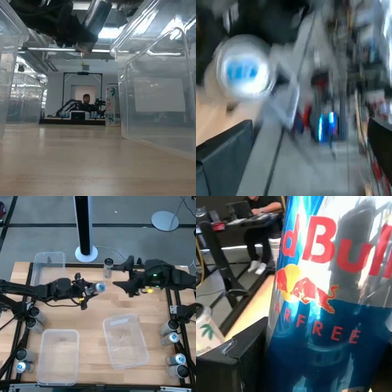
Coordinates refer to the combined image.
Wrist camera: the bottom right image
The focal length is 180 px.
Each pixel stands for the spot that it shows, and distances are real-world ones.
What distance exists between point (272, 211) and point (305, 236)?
93.55 inches

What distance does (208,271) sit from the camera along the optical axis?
2.878 m

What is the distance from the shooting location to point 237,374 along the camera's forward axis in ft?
0.208

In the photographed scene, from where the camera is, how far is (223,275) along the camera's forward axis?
6.979ft

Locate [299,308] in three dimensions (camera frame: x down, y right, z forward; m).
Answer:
(0.006, 0.002, 0.065)

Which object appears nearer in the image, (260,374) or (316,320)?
(316,320)

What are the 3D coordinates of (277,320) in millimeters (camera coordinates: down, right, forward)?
(11, -7, 72)

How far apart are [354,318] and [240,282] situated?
2454 millimetres

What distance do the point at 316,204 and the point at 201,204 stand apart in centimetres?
365.6

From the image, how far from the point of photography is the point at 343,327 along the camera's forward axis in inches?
2.44

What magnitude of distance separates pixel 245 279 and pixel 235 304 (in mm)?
1998

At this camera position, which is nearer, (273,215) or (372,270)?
(372,270)

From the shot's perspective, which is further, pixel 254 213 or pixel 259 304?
pixel 254 213

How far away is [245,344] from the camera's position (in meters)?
0.070

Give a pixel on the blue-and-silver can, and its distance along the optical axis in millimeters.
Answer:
(344, 278), 59 millimeters

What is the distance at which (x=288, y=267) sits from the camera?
2.62 inches

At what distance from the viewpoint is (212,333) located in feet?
0.921

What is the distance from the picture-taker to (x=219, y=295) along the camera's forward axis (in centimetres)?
228.5
